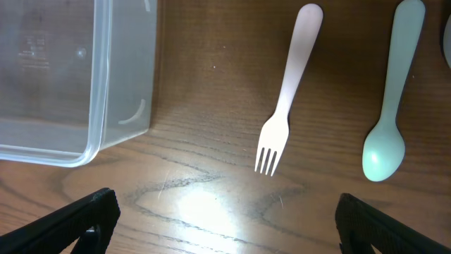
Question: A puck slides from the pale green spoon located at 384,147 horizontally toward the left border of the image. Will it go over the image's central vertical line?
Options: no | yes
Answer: yes

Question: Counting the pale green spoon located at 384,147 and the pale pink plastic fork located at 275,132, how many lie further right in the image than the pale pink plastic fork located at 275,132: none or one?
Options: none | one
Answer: one

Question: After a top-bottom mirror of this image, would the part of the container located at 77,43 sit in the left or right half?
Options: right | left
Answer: left

